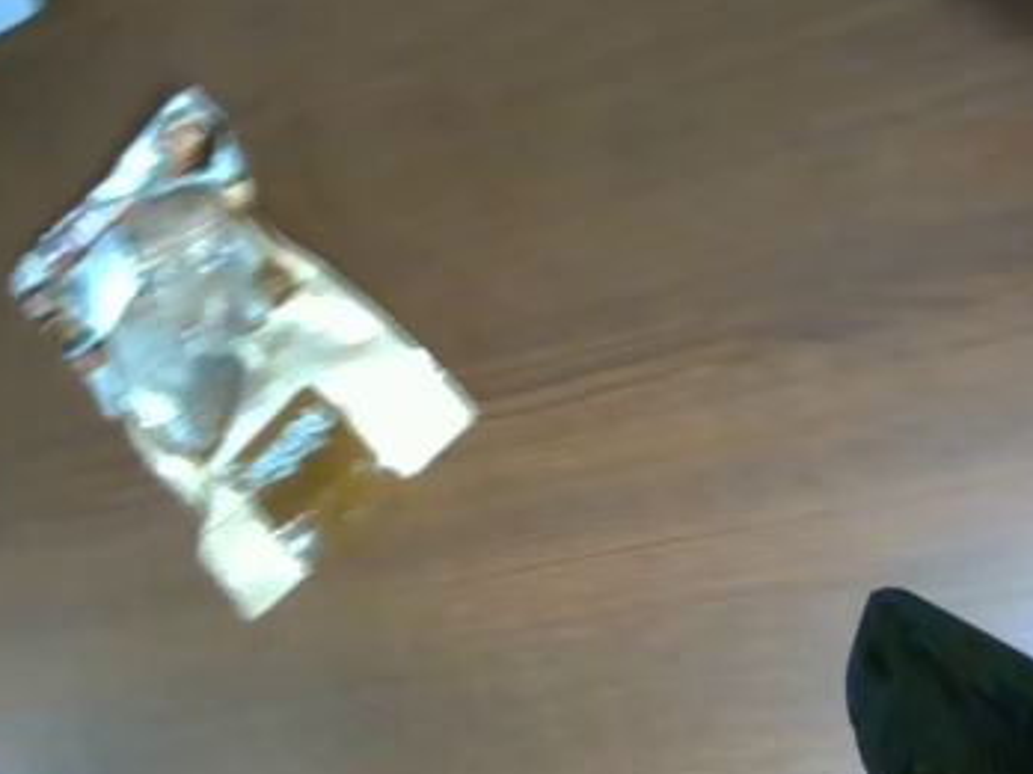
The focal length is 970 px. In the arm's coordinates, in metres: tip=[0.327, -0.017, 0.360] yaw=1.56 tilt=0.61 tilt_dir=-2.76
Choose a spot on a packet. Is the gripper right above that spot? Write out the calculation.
Packet: at (280, 401)
Going straight down, the gripper lands at: (594, 456)
Gap right in the picture: about -0.144 m
Gap up in the picture: about 0.023 m
Picture right, in the arm's axes = (cos(yaw), sin(yaw)) = (cos(1.56), sin(1.56)) = (0.011, 1.000)
Picture up, in the arm's axes = (-sin(yaw), cos(yaw)) = (-1.000, 0.011)
Move = gap right * picture right + gap up * picture up = -0.144 * (0.011, 1.000) + 0.023 * (-1.000, 0.011) = (-0.025, -0.144) m
Goal = tip + move = (0.327, -0.017) + (-0.025, -0.144) = (0.302, -0.161) m
Length of the move = sqrt((-0.025)^2 + (-0.144)^2) = 0.146 m
Lined up (within 0.02 m)? 0.146 >= 0.02, so no
